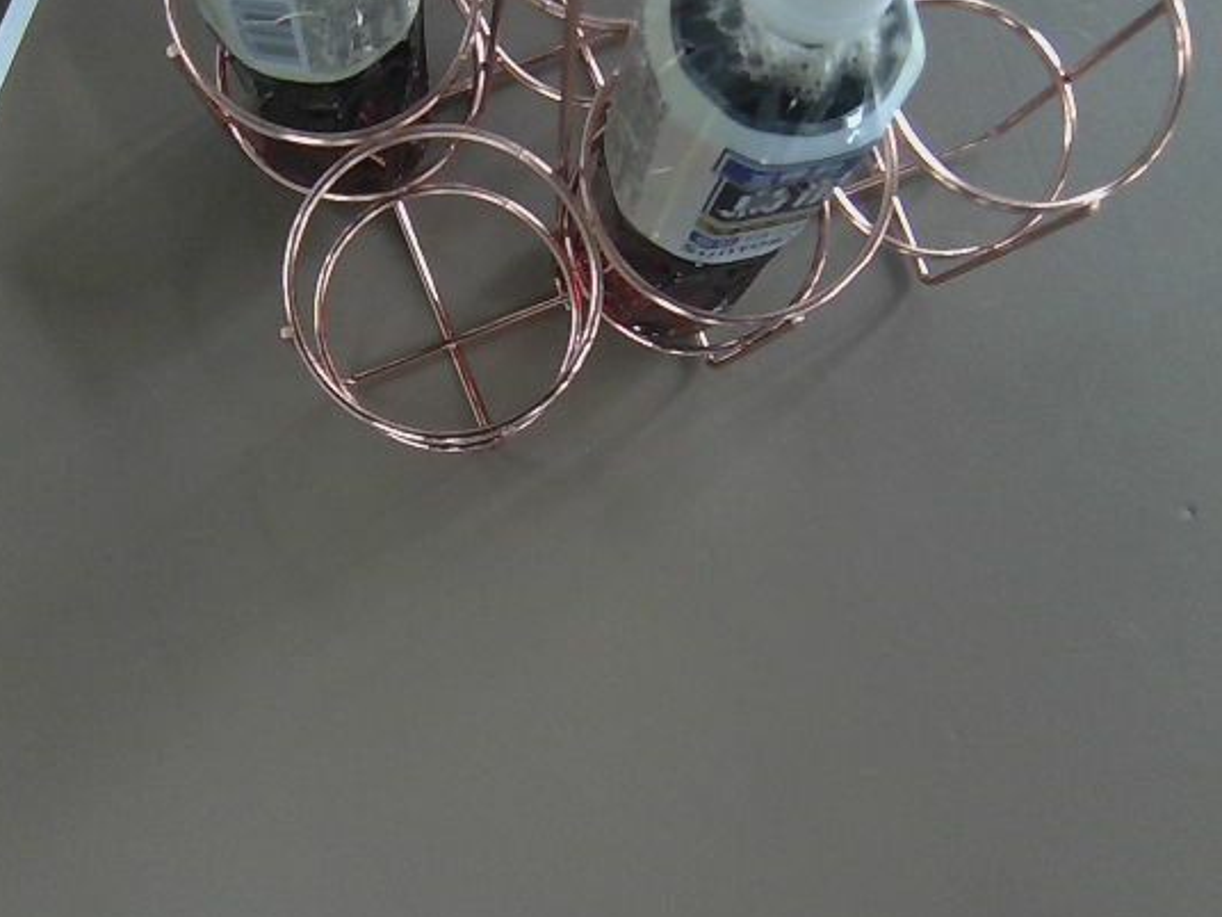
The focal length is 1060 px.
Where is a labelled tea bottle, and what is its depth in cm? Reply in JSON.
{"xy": [776, 58], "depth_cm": 21.9}
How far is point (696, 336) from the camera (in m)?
0.395
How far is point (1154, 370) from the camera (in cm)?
40.7
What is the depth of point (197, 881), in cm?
40.0
